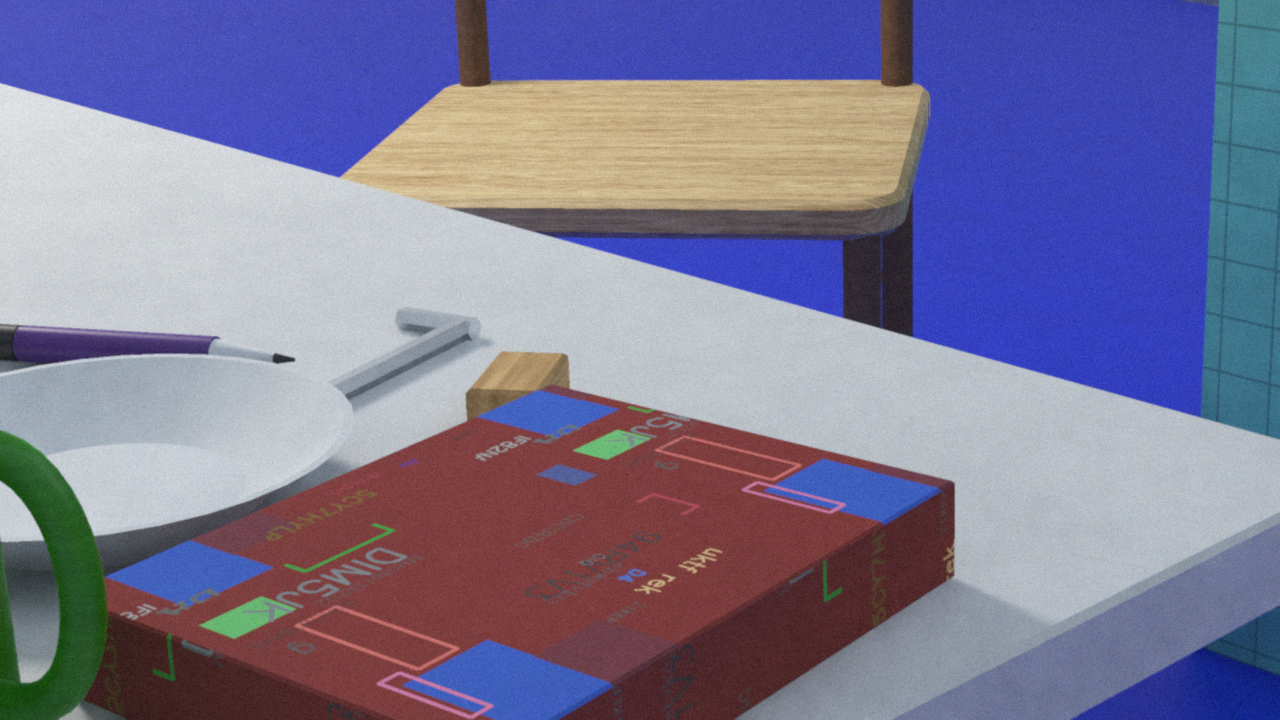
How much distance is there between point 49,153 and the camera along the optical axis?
3.667 feet

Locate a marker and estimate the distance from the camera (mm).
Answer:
(114, 344), 794 mm

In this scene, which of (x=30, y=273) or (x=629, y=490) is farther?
(x=30, y=273)

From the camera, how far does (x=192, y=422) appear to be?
0.721 meters

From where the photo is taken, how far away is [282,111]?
4.128 m

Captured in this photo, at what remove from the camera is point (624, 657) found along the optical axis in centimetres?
50.8

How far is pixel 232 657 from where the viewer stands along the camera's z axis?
20.29 inches

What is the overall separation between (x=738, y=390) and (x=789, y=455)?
0.445ft

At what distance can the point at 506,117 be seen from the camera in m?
1.929

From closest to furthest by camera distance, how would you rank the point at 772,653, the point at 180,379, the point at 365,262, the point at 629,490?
1. the point at 772,653
2. the point at 629,490
3. the point at 180,379
4. the point at 365,262

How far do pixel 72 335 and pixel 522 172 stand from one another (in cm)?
96.3

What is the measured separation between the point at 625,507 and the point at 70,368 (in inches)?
9.24

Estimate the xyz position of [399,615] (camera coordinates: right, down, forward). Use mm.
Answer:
(-56, 60, 533)

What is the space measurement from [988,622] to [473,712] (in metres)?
0.157

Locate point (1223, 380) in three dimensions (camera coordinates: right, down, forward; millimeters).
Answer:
(478, 17, 1867)

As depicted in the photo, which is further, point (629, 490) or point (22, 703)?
point (629, 490)

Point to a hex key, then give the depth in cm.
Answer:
[412, 352], 78.6 cm

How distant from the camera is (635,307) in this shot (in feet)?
2.772

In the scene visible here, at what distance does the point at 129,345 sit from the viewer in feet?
2.598
